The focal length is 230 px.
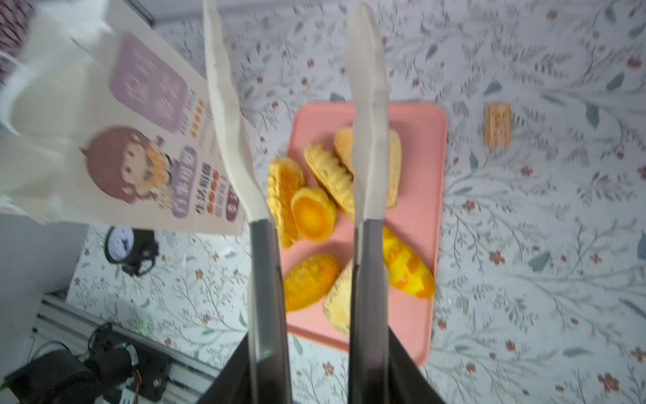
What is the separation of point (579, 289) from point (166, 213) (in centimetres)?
54.1

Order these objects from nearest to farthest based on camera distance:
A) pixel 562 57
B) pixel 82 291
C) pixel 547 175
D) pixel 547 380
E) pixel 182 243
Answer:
pixel 547 380
pixel 547 175
pixel 562 57
pixel 182 243
pixel 82 291

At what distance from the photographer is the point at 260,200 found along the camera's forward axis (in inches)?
3.09

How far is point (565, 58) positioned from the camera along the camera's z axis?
344 mm

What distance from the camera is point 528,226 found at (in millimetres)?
315

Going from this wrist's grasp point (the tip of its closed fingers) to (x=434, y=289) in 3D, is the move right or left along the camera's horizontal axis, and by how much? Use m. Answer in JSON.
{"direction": "right", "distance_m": 0.155}

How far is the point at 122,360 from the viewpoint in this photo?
0.41 m

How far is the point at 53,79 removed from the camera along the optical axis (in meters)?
0.20

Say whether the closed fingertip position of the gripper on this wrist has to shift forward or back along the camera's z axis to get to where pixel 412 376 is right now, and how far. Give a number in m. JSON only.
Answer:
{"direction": "back", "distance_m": 0.032}

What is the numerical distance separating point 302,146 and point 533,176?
363 millimetres

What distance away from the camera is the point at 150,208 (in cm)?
27.7

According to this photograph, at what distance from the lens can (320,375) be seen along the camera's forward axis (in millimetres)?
348

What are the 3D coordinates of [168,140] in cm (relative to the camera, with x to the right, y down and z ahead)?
(-19.9, -6.8, 29.3)

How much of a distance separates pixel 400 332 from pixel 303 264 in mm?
168

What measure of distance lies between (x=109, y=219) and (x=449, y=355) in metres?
0.44

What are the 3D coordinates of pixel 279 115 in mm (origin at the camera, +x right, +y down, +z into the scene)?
(-86, -156, 463)

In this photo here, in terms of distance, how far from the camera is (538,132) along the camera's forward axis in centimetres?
33.4

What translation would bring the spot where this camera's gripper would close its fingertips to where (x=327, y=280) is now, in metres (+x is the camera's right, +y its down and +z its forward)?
(0.011, 0.062, 0.226)

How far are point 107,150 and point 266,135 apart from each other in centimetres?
26.5

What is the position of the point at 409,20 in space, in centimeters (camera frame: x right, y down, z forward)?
(16.8, -31.2, 42.8)

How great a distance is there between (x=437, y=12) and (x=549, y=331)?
0.50 metres

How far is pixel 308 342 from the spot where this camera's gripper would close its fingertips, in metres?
0.32

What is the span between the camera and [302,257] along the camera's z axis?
388 mm

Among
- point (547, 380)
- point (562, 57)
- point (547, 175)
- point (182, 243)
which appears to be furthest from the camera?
point (182, 243)

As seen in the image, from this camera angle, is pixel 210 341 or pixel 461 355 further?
pixel 210 341

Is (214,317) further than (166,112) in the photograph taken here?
Yes

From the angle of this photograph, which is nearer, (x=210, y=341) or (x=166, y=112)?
(x=166, y=112)
